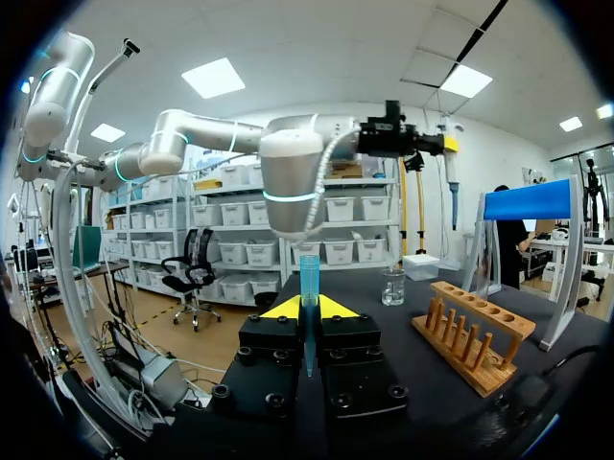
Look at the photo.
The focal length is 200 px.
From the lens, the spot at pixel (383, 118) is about 0.3 m away.
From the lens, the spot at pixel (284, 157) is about 0.3 m away.
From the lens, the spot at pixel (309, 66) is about 1.7 m away.
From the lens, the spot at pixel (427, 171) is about 2.4 m away.
